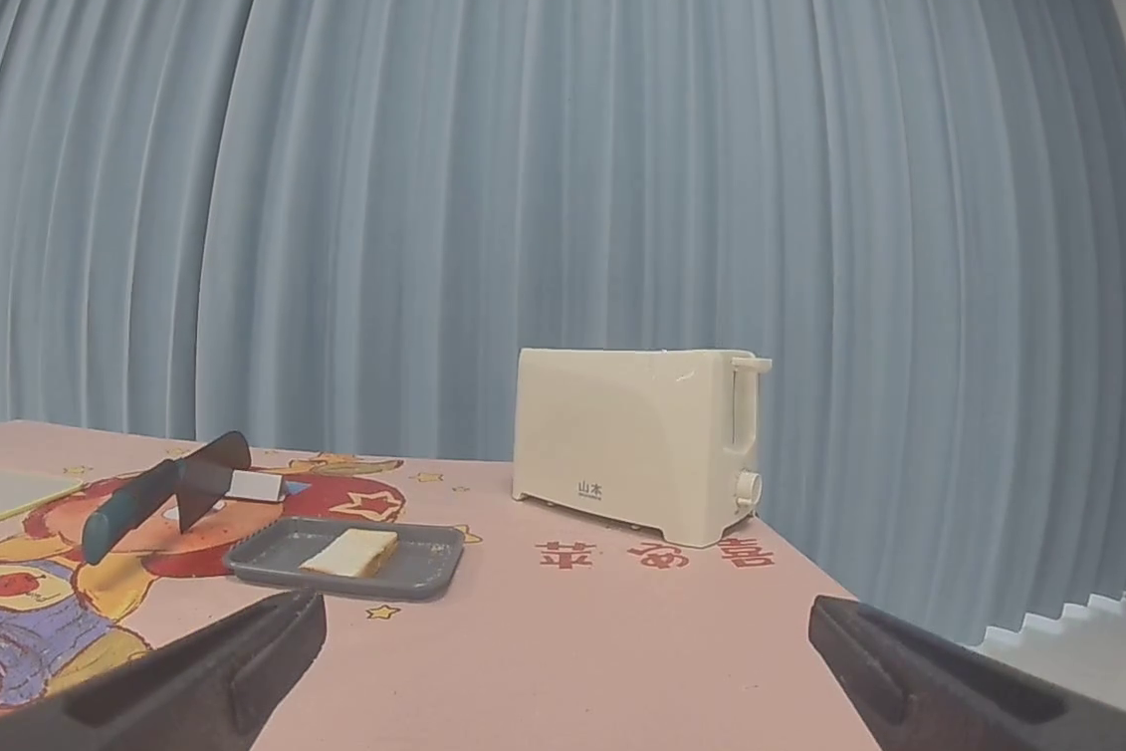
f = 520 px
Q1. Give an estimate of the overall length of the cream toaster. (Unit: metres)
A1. 0.24 m

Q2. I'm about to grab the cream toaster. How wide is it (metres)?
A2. 0.15 m

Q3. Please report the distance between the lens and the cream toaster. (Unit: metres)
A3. 0.43 m

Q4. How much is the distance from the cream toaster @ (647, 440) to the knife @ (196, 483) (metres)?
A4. 0.39 m

